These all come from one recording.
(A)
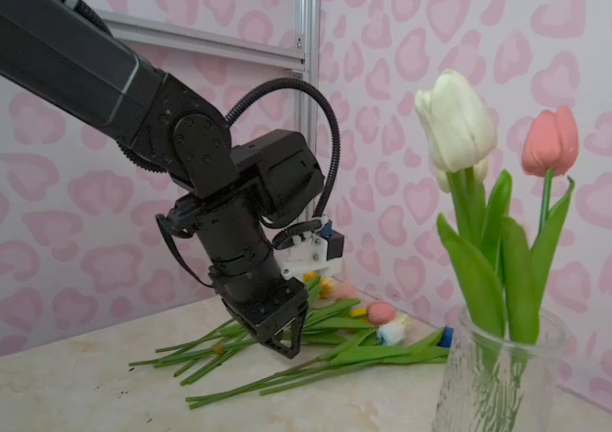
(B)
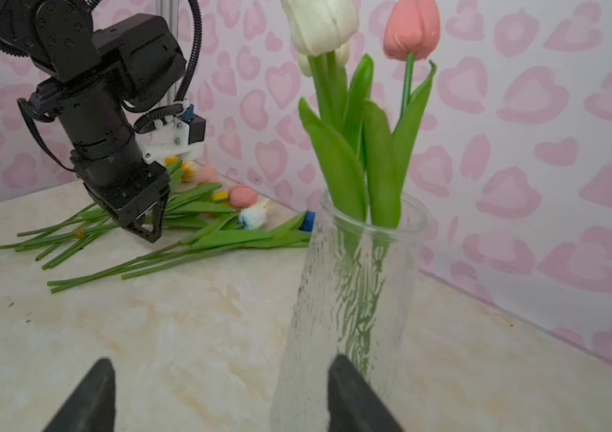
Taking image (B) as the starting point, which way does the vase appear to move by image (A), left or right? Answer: right
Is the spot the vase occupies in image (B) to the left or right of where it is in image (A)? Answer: left
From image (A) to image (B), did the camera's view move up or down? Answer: down
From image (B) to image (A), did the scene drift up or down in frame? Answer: down
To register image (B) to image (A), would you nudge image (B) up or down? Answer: down
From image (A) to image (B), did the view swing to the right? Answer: yes
